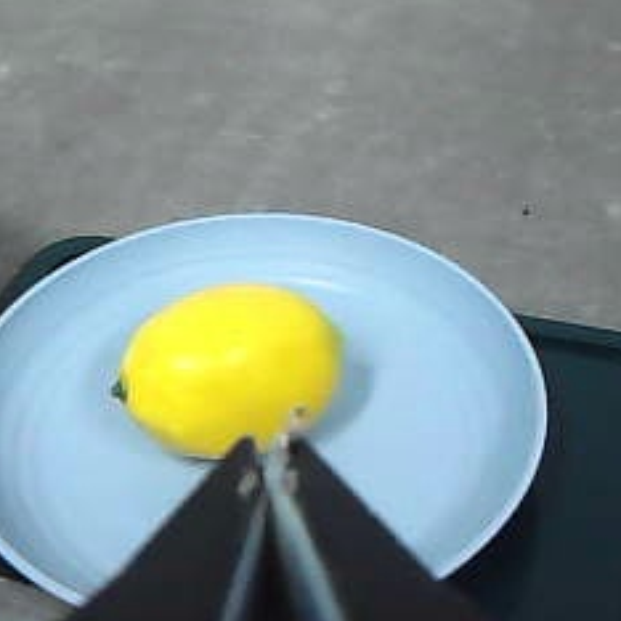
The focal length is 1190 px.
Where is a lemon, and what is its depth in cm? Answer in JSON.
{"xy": [226, 364], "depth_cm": 37.6}
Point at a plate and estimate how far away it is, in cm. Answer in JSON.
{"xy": [420, 404], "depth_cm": 42.0}
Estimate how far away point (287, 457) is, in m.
0.123
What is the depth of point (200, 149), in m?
0.577
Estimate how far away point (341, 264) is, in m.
0.468
